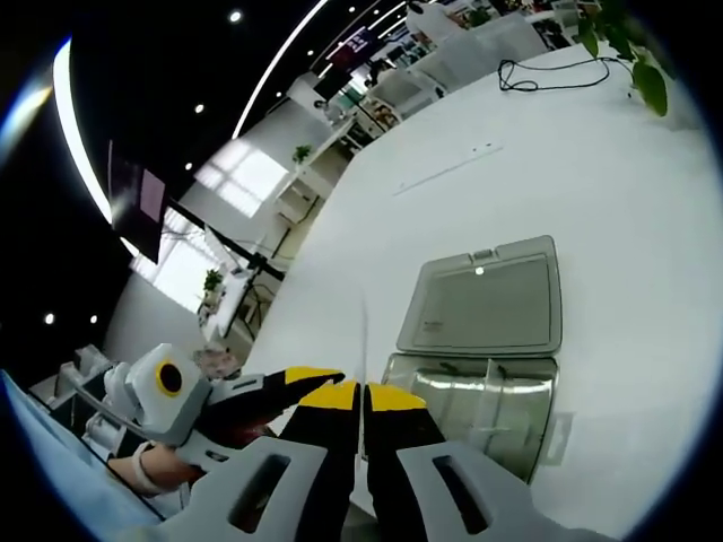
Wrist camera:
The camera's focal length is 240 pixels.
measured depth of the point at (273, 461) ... 1.9 inches
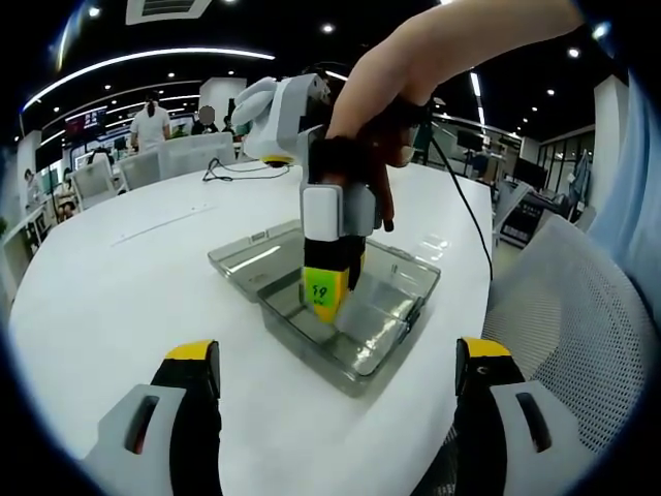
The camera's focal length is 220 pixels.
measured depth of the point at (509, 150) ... 138.5 inches
